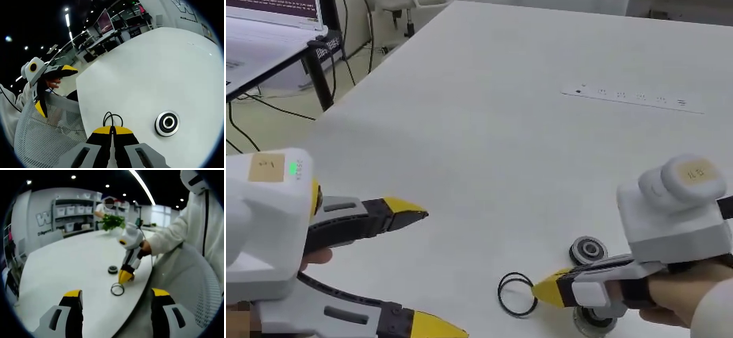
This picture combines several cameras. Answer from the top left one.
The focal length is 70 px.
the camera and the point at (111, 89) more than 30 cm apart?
no
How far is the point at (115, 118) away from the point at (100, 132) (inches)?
about 2.8 in
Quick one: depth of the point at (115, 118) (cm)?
about 14.9 cm
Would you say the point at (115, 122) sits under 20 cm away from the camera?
yes
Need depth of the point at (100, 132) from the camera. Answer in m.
about 0.080 m
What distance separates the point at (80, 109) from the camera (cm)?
about 22.2 cm
